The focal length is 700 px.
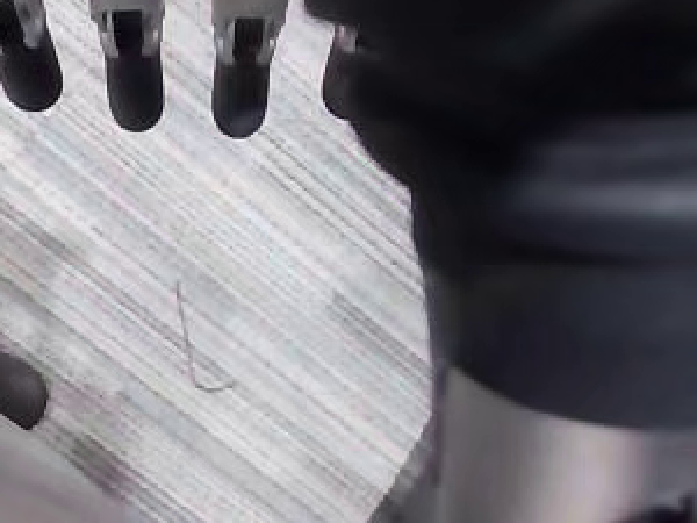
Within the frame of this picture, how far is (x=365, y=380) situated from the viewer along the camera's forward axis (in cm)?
66.7

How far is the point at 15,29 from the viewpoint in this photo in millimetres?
140

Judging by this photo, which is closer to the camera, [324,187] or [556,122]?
[556,122]

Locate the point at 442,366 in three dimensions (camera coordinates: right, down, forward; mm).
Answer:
(10, 12, 81)

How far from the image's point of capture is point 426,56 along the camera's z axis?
64 mm

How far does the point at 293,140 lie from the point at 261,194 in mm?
60

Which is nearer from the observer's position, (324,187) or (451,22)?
(451,22)

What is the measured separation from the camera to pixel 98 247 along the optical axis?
0.581 metres

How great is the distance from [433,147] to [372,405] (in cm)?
61.7

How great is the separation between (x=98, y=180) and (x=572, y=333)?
57.6 cm

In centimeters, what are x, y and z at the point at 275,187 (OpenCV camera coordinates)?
(-6.9, -6.9, 65.1)

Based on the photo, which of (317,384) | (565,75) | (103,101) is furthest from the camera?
(317,384)

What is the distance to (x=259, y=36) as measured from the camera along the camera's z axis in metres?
0.155

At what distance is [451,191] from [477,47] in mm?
13

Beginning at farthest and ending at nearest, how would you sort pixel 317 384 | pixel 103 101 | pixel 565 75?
pixel 317 384 → pixel 103 101 → pixel 565 75

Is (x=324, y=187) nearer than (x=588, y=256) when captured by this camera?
No

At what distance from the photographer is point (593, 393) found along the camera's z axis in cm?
7.2

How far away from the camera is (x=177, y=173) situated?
61.7 centimetres

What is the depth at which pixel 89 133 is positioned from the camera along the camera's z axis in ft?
1.936

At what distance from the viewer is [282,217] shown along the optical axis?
65.1 cm

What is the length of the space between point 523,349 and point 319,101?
0.624 meters

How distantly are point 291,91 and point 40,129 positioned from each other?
9.14 inches

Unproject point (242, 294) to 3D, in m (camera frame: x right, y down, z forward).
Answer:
(-0.096, 0.029, 0.629)
